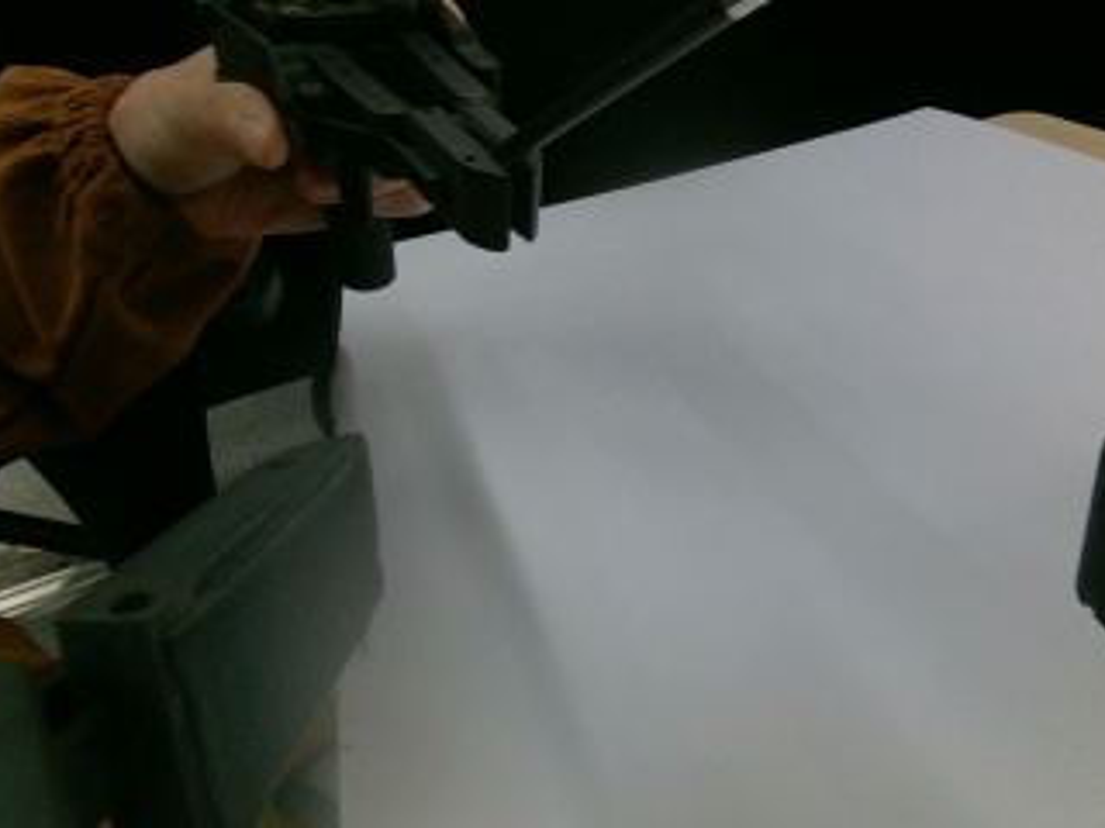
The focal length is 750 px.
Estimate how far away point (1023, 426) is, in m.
0.297
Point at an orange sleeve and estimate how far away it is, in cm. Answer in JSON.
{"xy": [81, 284], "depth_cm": 28.6}
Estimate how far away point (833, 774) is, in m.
0.198
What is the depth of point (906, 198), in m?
0.487
